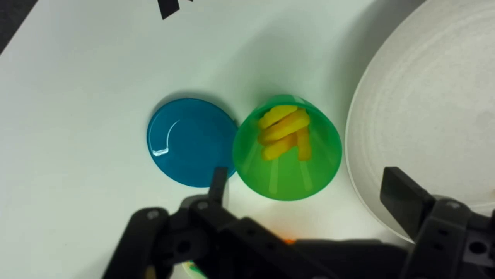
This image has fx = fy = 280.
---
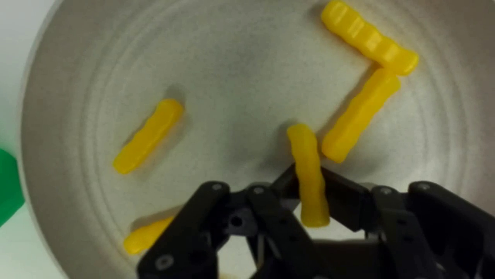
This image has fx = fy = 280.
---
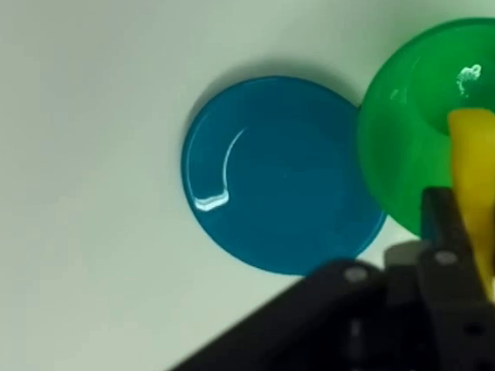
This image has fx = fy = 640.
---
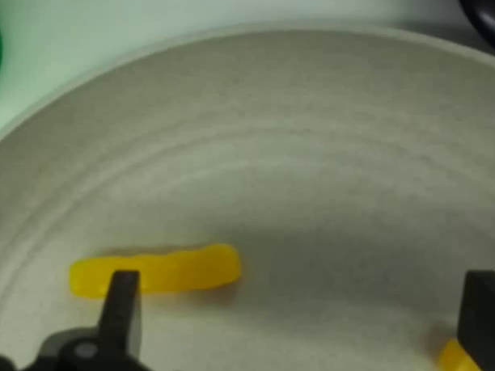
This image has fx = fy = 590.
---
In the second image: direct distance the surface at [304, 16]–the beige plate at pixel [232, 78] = 2.0in
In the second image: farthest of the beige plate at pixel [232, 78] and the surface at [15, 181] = The surface at [15, 181]
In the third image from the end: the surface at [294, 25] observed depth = 5.8in
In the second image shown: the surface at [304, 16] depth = 5.8in
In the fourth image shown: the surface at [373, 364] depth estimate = 7.2in
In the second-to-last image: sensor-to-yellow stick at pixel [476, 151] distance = 6.4in
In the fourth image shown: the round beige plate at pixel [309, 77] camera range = 7.1in
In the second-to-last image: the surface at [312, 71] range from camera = 11.2in
